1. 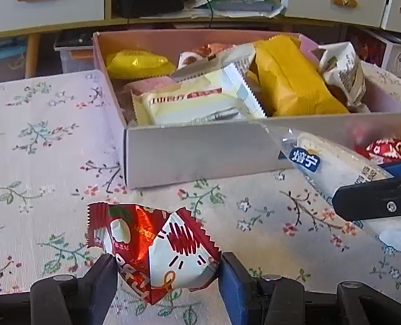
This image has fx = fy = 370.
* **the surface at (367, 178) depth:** 0.167m
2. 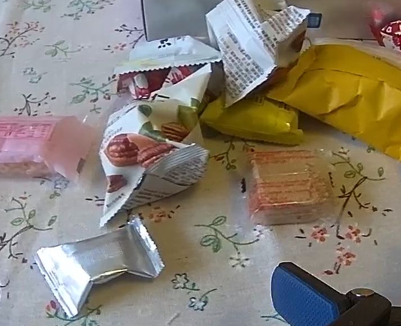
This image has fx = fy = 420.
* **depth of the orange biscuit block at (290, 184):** 0.214m
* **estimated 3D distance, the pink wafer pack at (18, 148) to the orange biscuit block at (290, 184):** 0.156m
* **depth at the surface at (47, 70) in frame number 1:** 1.058m
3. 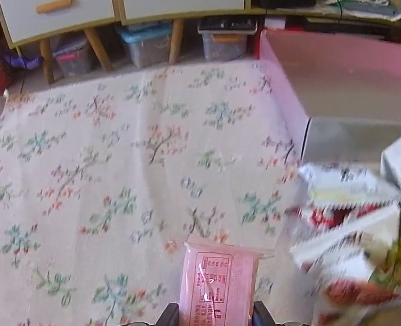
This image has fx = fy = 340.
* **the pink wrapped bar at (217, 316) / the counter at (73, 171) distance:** 0.227m
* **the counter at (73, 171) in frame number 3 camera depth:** 0.303m
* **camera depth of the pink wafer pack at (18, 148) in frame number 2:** 0.230m
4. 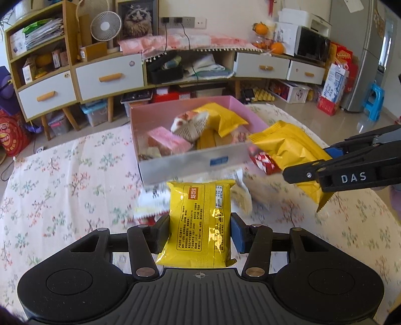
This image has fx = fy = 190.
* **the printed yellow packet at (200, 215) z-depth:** 0.137m
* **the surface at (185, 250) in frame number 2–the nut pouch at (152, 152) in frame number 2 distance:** 0.056m
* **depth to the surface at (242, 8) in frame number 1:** 1.063m
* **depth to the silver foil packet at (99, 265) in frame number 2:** 0.193m
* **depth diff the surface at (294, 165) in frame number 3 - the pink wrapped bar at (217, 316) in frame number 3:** 0.166m
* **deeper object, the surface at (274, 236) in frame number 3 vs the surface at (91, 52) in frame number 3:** the surface at (91, 52) in frame number 3
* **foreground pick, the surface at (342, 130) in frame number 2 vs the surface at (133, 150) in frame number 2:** the surface at (133, 150) in frame number 2
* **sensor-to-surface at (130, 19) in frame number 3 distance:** 0.981m
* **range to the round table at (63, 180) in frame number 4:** 0.282m
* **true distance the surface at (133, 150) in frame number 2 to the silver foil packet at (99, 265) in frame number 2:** 0.059m
